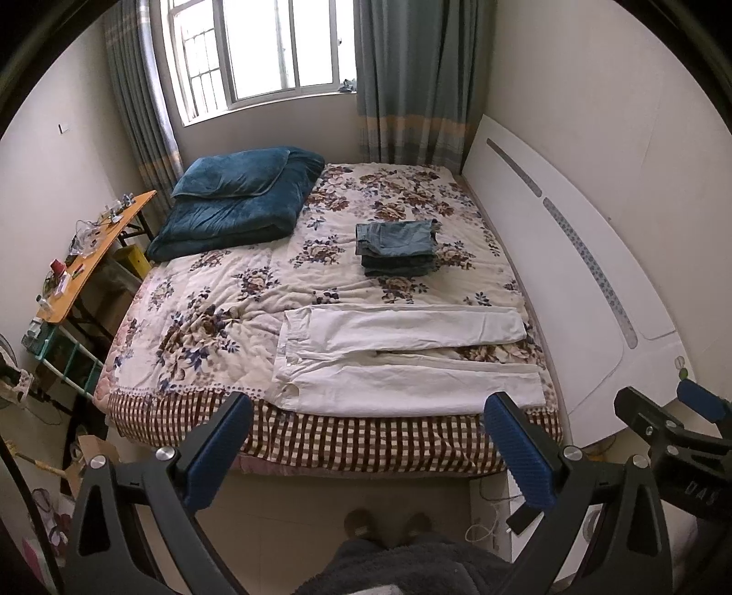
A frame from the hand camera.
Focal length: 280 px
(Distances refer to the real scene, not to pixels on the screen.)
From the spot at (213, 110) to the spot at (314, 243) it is 1.540 m.
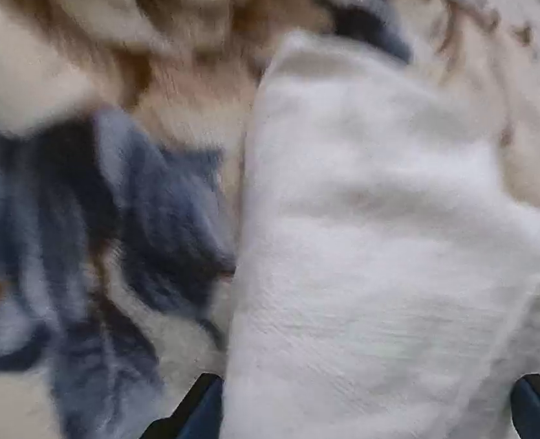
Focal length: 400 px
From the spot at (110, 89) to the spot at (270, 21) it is 0.053 m.
